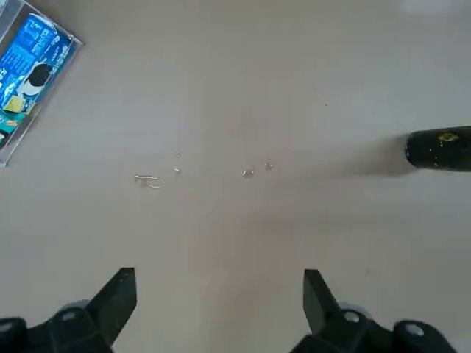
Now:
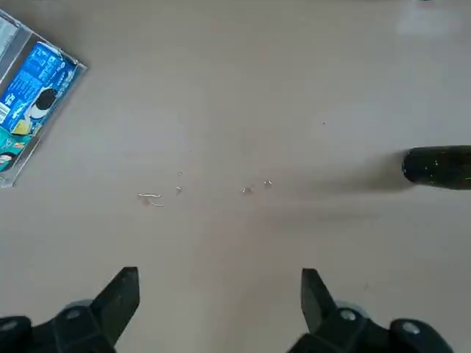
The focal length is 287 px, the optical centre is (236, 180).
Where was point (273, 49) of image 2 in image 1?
[275, 27]
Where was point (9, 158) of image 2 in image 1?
[2, 136]
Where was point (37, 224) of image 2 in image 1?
[32, 206]
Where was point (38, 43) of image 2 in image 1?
[31, 14]
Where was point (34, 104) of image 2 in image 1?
[28, 80]
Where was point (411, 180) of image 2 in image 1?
[414, 164]
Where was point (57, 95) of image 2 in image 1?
[51, 72]
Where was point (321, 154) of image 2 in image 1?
[323, 137]
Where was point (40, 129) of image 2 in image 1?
[34, 107]
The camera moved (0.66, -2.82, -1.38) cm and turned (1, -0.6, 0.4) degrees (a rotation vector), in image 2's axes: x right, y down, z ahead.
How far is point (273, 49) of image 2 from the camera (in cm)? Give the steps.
Match in image 1: (275, 27)
Lens distortion: small
With the camera's turn undone = (275, 27) rotated by (-1, 0.6, -0.4) degrees = (277, 33)
Disparity in y = 33 − 49 = -16 px
Pixels from centre = 33 − 180 = -147 px
Depth = (focal length × move down − pixels from centre × move ahead) ÷ disparity = (287 × (-2.82) − (-147) × (-1.38)) ÷ (-16) = (-809.34 − 202.86) ÷ (-16) = -1012.2 ÷ (-16) = 63.3 cm
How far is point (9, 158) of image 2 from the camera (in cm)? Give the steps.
Match in image 1: (2, 136)
Lens distortion: small
With the camera's turn undone = (2, 136) rotated by (-1, 0.6, -0.4) degrees = (7, 143)
Disparity in y = 143 − 158 = -15 px
Pixels from centre = 143 − 180 = -37 px
Depth = (focal length × move down − pixels from centre × move ahead) ÷ disparity = (287 × (-2.82) − (-37) × (-1.38)) ÷ (-15) = (-809.34 − 51.06) ÷ (-15) = -860.4 ÷ (-15) = 57.4 cm
